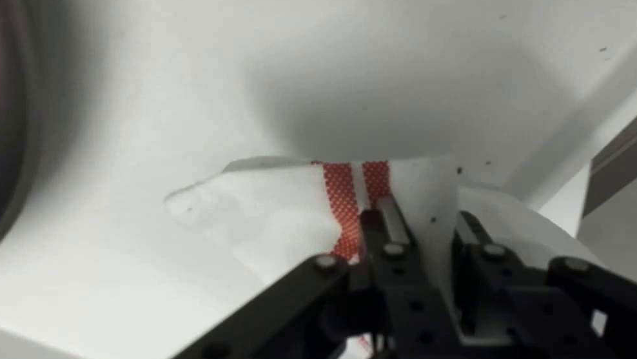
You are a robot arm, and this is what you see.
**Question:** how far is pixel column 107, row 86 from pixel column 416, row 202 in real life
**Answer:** 20 centimetres

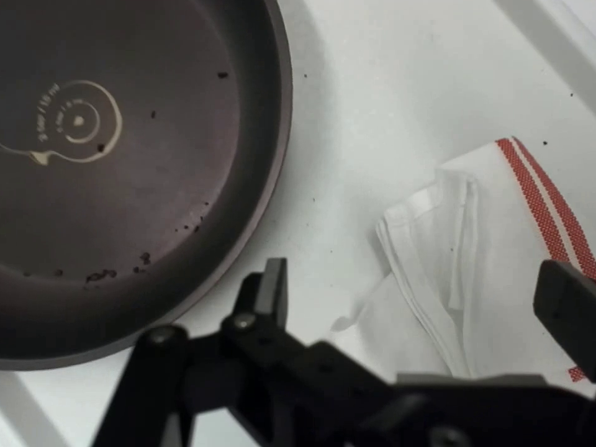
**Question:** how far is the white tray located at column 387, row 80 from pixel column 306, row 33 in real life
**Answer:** 6 centimetres

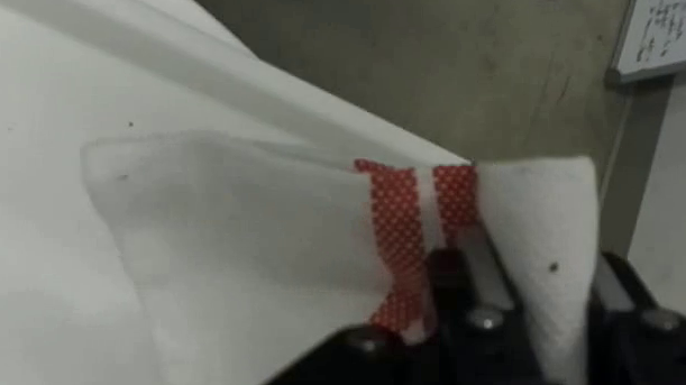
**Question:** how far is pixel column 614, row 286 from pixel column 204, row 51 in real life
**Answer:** 25 centimetres

